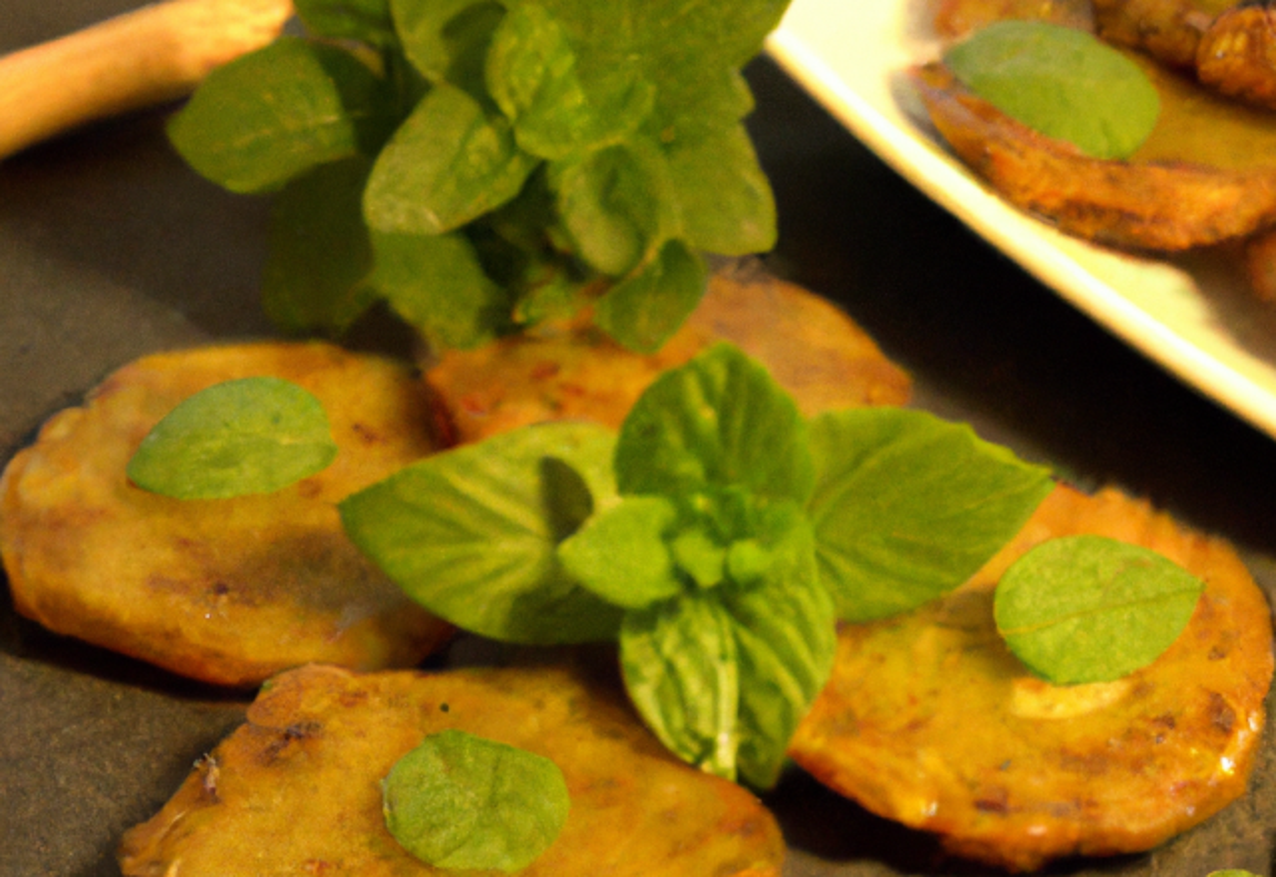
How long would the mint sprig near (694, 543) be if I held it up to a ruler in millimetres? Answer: approximately 68 millimetres
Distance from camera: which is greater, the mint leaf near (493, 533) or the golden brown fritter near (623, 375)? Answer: the golden brown fritter
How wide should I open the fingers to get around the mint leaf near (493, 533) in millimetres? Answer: approximately 21 millimetres
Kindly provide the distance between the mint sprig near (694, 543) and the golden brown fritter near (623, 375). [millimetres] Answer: approximately 48 millimetres
